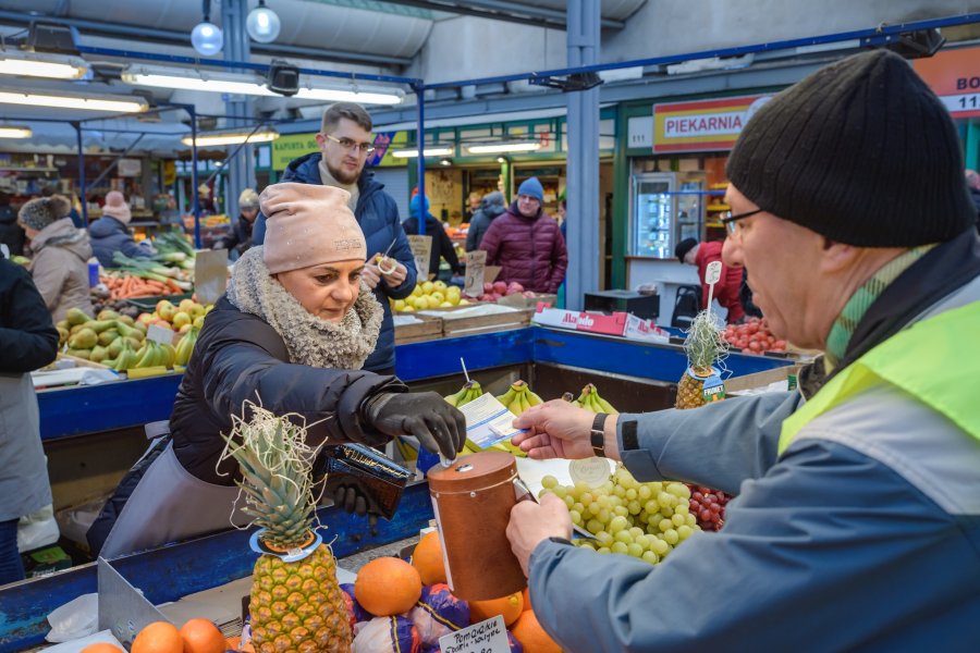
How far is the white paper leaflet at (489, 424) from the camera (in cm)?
204.5
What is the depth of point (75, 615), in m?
1.793
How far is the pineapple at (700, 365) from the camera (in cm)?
277.7
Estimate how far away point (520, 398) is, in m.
3.010
